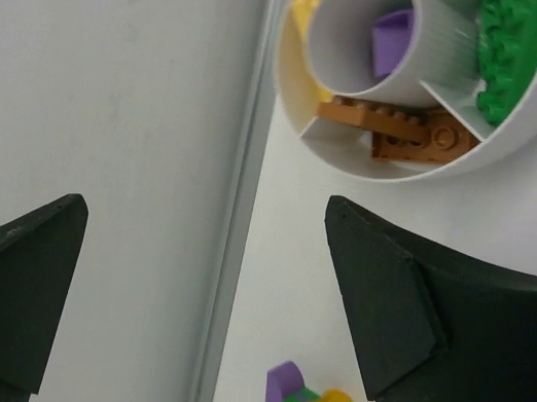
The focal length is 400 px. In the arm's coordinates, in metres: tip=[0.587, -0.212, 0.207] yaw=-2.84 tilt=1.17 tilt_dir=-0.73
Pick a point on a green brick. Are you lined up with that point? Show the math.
Green brick: at (509, 47)
Spot straight below the gripper: (440, 187)
Offset right in the image ≈ 0.063 m
Offset up in the image ≈ 0.068 m
Image right, in the arm's axes = (cos(yaw), sin(yaw)) = (cos(-2.84), sin(-2.84)) = (-0.955, -0.297)
Image up, in the arm's axes = (-sin(yaw), cos(yaw)) = (0.297, -0.955)
Move = offset right * image right + offset up * image up = 0.063 * (-0.955, -0.297) + 0.068 * (0.297, -0.955) = (-0.040, -0.084) m
Target = tip + move = (0.587, -0.212) + (-0.040, -0.084) = (0.547, -0.296) m
Distance to move = sqrt((-0.040)^2 + (-0.084)^2) = 0.093 m
Lined up (within 0.02 m)? 0.093 >= 0.02, so no
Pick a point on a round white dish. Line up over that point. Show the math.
Round white dish: at (401, 178)
Spot straight below the gripper: (440, 187)
Offset right in the image ≈ 0.018 m (measured parallel to the ground, though from here the point appears left of the landing spot)
Offset up in the image ≈ 0.008 m
Image right, in the arm's axes = (cos(yaw), sin(yaw)) = (cos(-2.84), sin(-2.84)) = (-0.955, -0.297)
Image up, in the arm's axes = (-sin(yaw), cos(yaw)) = (0.297, -0.955)
Move = offset right * image right + offset up * image up = 0.018 * (-0.955, -0.297) + 0.008 * (0.297, -0.955) = (-0.015, -0.013) m
Target = tip + move = (0.587, -0.212) + (-0.015, -0.013) = (0.572, -0.225) m
Distance to move = sqrt((-0.015)^2 + (-0.013)^2) = 0.01985 m
Lined up before moving (within 0.02 m)? 0.01985 < 0.02, so yes
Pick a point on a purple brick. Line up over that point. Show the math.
Purple brick: at (391, 42)
Spot straight below the gripper: (440, 187)
Offset right in the image ≈ 0.009 m (measured parallel to the ground, though from here the point appears left of the landing spot)
Offset up in the image ≈ 0.083 m
Image right, in the arm's axes = (cos(yaw), sin(yaw)) = (cos(-2.84), sin(-2.84)) = (-0.955, -0.297)
Image up, in the arm's axes = (-sin(yaw), cos(yaw)) = (0.297, -0.955)
Move = offset right * image right + offset up * image up = 0.009 * (-0.955, -0.297) + 0.083 * (0.297, -0.955) = (0.016, -0.082) m
Target = tip + move = (0.587, -0.212) + (0.016, -0.082) = (0.603, -0.294) m
Distance to move = sqrt(0.016^2 + (-0.082)^2) = 0.084 m
Lined up before moving (within 0.02 m)? 0.084 >= 0.02, so no
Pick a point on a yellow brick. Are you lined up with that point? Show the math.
Yellow brick: at (302, 6)
Spot straight below the gripper: (440, 187)
Offset right in the image ≈ -0.030 m
Offset up in the image ≈ 0.109 m
Image right, in the arm's axes = (cos(yaw), sin(yaw)) = (cos(-2.84), sin(-2.84)) = (-0.955, -0.297)
Image up, in the arm's axes = (-sin(yaw), cos(yaw)) = (0.297, -0.955)
Move = offset right * image right + offset up * image up = -0.030 * (-0.955, -0.297) + 0.109 * (0.297, -0.955) = (0.061, -0.095) m
Target = tip + move = (0.587, -0.212) + (0.061, -0.095) = (0.648, -0.307) m
Distance to move = sqrt(0.061^2 + (-0.095)^2) = 0.113 m
Lined up (within 0.02 m)? 0.113 >= 0.02, so no
